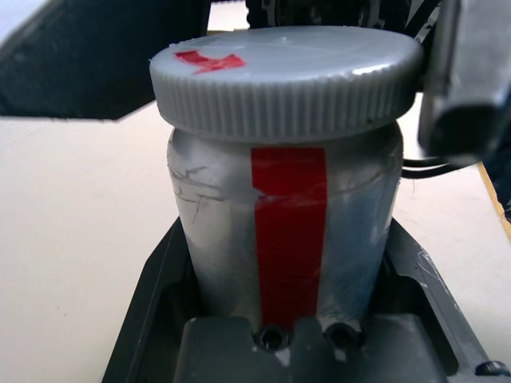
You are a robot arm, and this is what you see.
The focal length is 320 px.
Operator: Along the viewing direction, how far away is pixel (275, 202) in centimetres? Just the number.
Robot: 6.3
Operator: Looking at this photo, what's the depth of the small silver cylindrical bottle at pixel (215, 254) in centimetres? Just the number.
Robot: 7.6
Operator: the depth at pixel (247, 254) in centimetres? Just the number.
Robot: 7.1
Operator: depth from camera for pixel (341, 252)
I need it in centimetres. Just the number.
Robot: 7.1
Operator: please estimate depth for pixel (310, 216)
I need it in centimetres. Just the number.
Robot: 6.4
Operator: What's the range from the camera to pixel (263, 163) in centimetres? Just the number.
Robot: 6.1
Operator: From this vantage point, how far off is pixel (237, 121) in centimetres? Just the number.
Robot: 5.5
